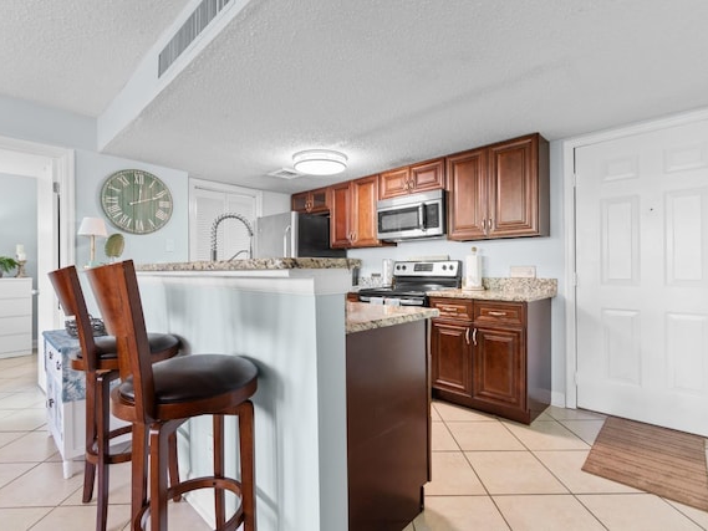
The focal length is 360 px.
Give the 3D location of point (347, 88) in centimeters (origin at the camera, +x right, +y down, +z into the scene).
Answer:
(-4, -101, 208)

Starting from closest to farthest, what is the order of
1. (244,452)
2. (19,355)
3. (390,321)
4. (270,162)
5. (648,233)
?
(244,452) → (390,321) → (648,233) → (270,162) → (19,355)

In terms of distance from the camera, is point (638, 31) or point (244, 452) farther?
point (638, 31)

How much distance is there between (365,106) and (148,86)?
4.40 feet

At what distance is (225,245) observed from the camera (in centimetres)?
453

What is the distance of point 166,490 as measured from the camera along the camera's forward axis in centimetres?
101

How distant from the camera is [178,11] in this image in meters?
1.86

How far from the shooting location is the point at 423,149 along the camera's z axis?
3159 millimetres

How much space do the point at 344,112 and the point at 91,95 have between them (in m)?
1.93

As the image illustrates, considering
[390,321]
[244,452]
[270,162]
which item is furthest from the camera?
[270,162]

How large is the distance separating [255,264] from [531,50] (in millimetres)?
1642

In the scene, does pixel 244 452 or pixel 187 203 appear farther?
pixel 187 203

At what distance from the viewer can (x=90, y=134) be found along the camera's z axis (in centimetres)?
308

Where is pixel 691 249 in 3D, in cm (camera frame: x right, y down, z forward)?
(221, -11, 239)

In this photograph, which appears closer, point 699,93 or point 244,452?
point 244,452

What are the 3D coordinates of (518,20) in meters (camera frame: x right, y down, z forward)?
(0.68, -1.02, 1.51)

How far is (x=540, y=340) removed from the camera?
2765 millimetres

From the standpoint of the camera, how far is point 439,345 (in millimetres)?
2953

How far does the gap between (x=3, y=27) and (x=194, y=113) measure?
3.19 ft

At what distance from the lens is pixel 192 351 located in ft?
5.56

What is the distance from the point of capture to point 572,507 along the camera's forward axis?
166cm

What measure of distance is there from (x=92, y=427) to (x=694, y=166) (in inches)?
147

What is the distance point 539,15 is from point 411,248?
2.53 m
